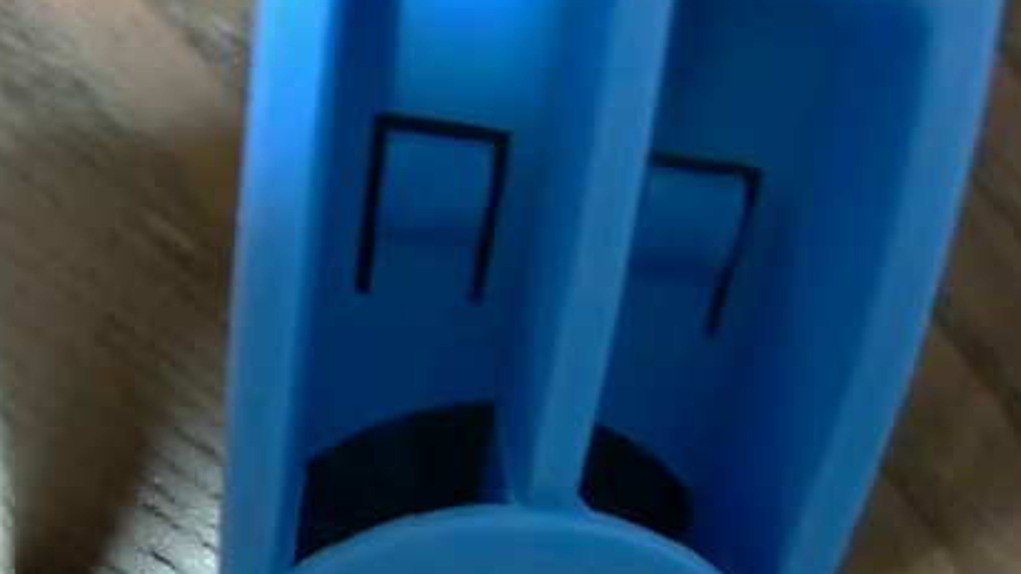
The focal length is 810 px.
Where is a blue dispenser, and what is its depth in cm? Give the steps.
Location: (617, 101)
Edge pixels: (235, 322), (910, 368)
Size in the image = sqrt((910 - 235)**2 + (368 - 322)**2) = 677 px
Physical size ~ 5.2 cm
Depth = focal length * physical size / size in the image = 810 * 5.2 / 677 = 6.2 cm
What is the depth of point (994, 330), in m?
0.088
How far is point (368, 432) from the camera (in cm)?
7.6
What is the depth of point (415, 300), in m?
0.072
